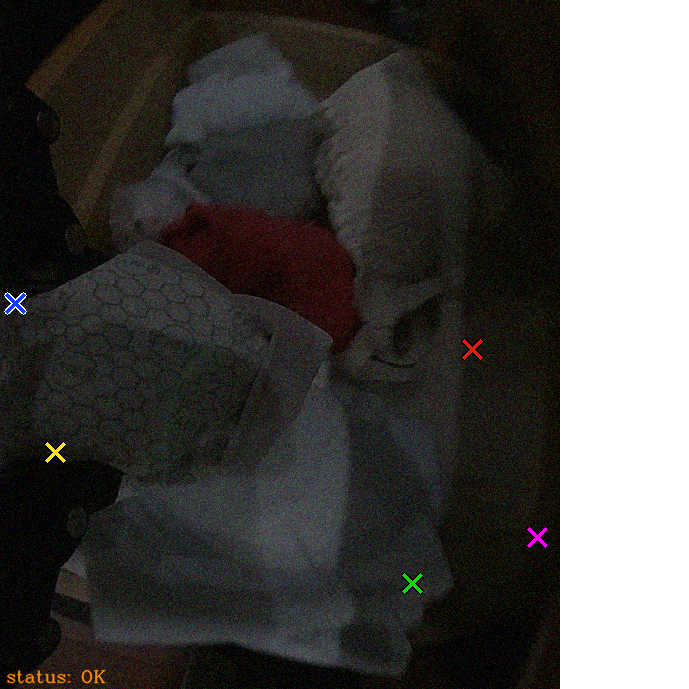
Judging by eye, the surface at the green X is 5.3 inches from the camera.
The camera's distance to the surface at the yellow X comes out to 3.1 inches.
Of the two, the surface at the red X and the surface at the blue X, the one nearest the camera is the surface at the blue X.
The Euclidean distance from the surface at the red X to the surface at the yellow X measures 9.6 inches.
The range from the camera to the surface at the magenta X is 7.9 inches.
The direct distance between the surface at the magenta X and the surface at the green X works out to 5.4 inches.
